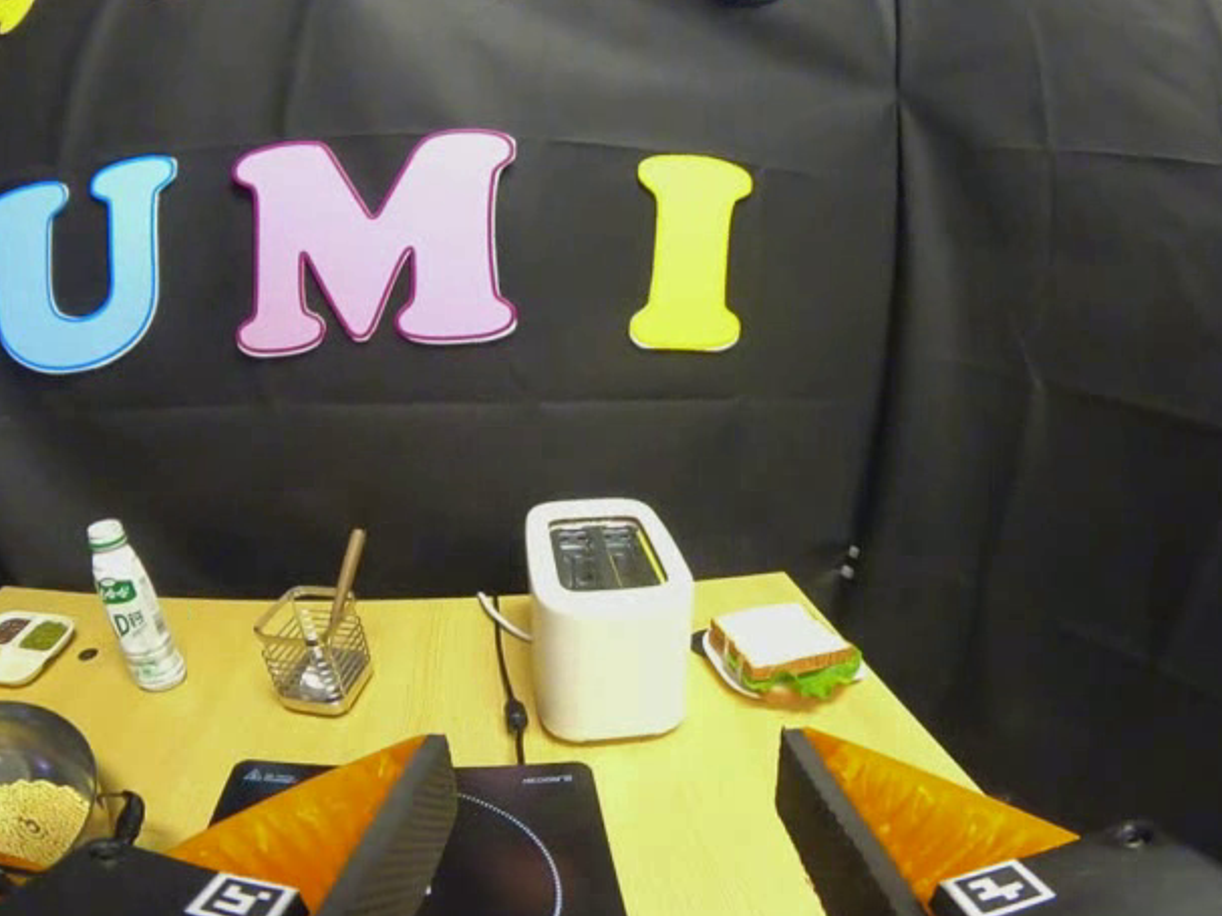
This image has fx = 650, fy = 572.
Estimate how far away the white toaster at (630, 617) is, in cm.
49.8
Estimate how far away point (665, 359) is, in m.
0.907
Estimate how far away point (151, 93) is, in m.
0.582
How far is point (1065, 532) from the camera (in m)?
0.751
